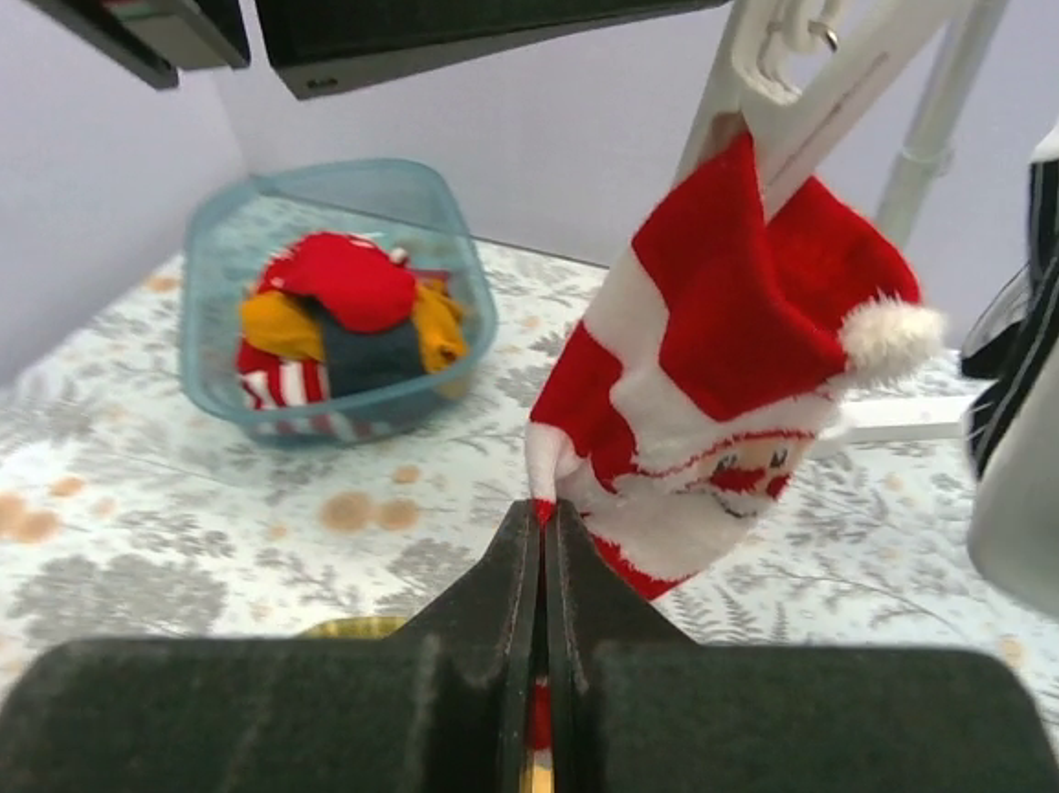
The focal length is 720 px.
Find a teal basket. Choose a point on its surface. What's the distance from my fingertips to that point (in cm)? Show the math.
Where the fingertips would meet: at (544, 519), depth ~ 14.9 cm
Teal basket: at (393, 202), depth ~ 80.2 cm
Ahead = object depth - fingertip depth = 80.2 - 14.9 = 65.3 cm
Right of the fingertips ~ -17.4 cm
Down from the fingertips ~ -26.9 cm
Straight-line distance = sqrt(ahead**2 + right**2 + down**2) = sqrt(65.3**2 + (-17.4)**2 + (-26.9)**2) = 72.7 cm
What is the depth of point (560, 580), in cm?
9.9
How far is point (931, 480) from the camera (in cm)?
55.6
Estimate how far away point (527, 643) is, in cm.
7.9
